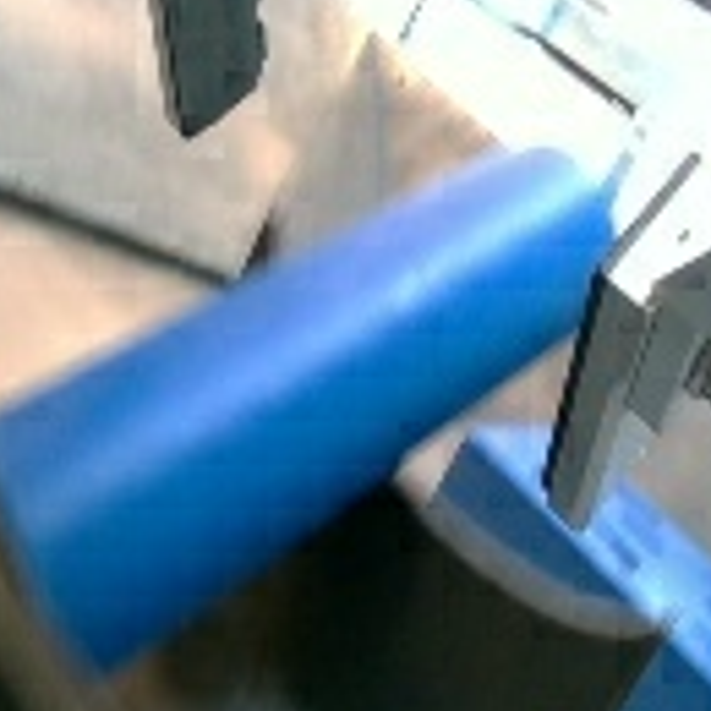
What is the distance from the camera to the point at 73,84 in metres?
0.385

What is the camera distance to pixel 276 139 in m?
0.545

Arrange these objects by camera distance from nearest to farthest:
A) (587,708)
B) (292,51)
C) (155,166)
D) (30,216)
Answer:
(587,708), (30,216), (155,166), (292,51)

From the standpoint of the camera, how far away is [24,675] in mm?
115

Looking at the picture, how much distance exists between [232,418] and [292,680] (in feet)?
0.252

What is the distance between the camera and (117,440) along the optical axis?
0.136 meters

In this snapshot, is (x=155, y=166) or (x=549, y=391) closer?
(x=155, y=166)

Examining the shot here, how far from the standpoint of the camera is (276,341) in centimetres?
15.6

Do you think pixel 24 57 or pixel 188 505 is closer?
pixel 188 505

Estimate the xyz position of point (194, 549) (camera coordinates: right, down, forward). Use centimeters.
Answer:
(-2.7, 2.4, 14.1)

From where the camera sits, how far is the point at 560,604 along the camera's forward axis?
18.0 centimetres

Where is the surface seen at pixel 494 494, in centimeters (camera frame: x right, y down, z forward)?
(5.3, 4.0, 32.6)

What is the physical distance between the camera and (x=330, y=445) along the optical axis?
158 millimetres

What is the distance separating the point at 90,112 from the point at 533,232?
0.263m

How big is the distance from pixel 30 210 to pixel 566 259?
24.9 cm

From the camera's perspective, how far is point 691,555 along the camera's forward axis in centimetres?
47.1

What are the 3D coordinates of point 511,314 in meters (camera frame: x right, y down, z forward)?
(0.034, -0.007, 0.187)

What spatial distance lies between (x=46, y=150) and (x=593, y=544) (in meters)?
0.255

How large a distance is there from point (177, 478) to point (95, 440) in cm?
1.4

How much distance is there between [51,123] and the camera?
0.369 m

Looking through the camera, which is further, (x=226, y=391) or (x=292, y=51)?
(x=292, y=51)

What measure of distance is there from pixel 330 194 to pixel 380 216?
42.1 cm

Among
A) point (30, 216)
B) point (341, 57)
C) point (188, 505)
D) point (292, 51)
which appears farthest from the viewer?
point (341, 57)
